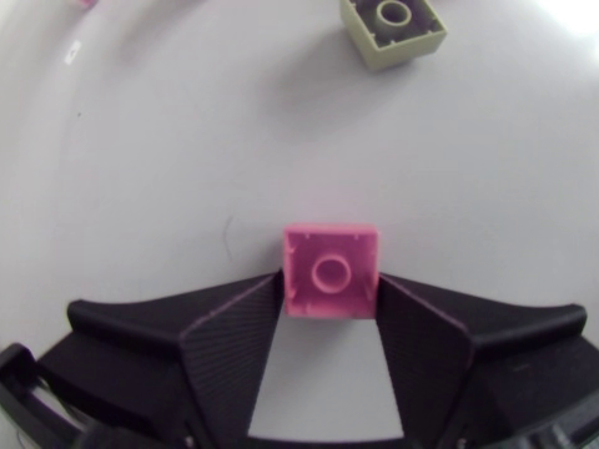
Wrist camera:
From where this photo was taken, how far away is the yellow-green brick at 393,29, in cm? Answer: The yellow-green brick at 393,29 sits about 8.2 centimeters away.
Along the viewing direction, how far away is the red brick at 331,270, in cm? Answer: Approximately 9.1 centimeters.
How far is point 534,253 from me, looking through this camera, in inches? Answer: About 3.9 inches from the camera.
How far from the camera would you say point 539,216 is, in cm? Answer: Somewhere near 9.8 centimeters.
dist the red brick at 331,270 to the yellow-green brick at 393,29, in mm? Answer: I'd say 90 millimeters.
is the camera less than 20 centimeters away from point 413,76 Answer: Yes
